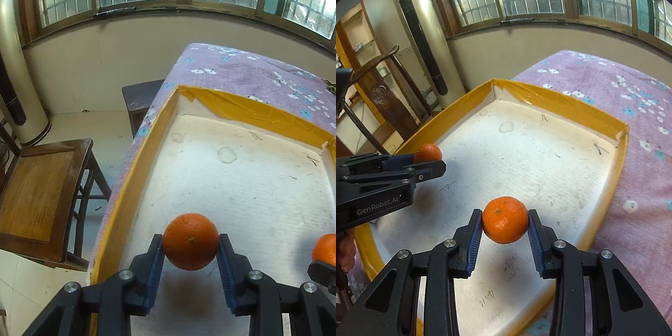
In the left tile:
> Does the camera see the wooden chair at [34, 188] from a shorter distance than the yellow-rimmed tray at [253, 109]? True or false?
False.
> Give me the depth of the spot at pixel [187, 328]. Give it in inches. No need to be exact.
4 in from the camera.
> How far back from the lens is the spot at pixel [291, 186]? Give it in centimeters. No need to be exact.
Its depth is about 17 cm.
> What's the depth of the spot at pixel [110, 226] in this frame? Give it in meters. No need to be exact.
0.10 m or so.
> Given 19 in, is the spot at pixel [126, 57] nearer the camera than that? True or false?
False.
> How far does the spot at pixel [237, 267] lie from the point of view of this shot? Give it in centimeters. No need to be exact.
The camera is 8 cm from the spot at pixel [237, 267].
